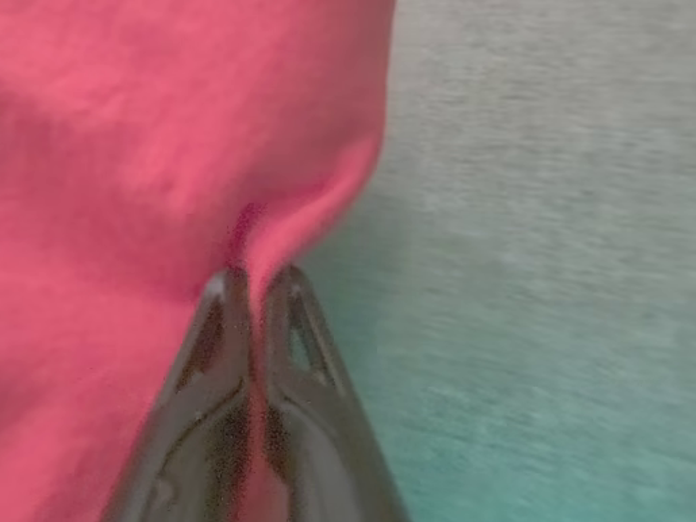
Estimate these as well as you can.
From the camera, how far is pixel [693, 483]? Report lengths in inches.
4.3 in.
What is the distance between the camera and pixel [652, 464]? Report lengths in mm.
110 mm.
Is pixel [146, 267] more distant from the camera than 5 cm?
Yes.
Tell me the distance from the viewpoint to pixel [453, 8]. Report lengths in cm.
16.1 cm.
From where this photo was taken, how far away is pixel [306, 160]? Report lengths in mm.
101 mm.
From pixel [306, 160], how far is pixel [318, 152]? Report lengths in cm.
0.2 cm.
